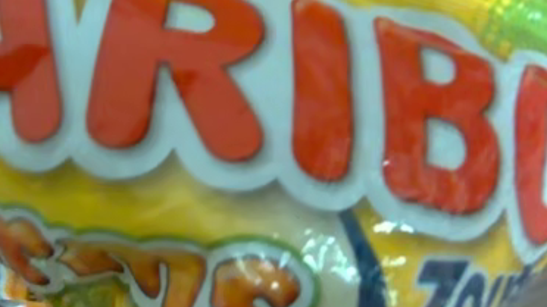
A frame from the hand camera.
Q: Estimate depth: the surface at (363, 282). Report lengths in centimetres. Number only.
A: 6
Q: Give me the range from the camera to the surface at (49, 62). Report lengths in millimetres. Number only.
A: 53
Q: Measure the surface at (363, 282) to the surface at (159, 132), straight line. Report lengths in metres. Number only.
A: 0.03
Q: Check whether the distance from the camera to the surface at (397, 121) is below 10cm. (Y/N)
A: Y.
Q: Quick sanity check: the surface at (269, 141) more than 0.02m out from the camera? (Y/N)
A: Y.
